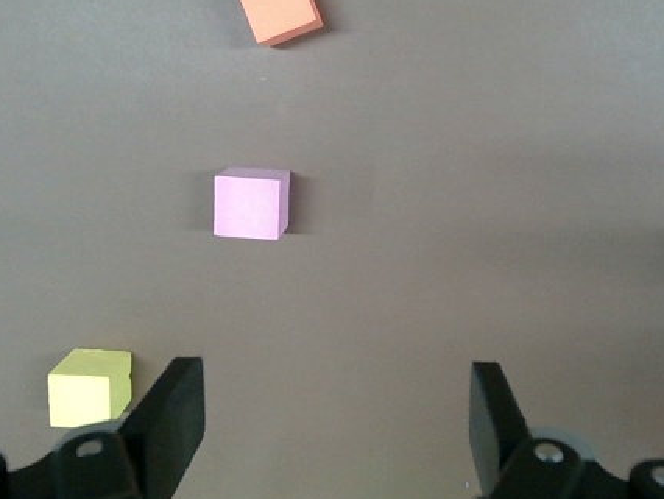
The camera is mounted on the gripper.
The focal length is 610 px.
I need to move sideways to line up with the pink block at (x=250, y=194), and the move is 0.109 metres left.
In the pointing direction, the distance still to close between the jaws and the pink block at (x=250, y=194) is 0.415 metres.
Only counting the approach direction, the orange block at (x=281, y=10) is forward of the fingertip plane by 0.399 metres.
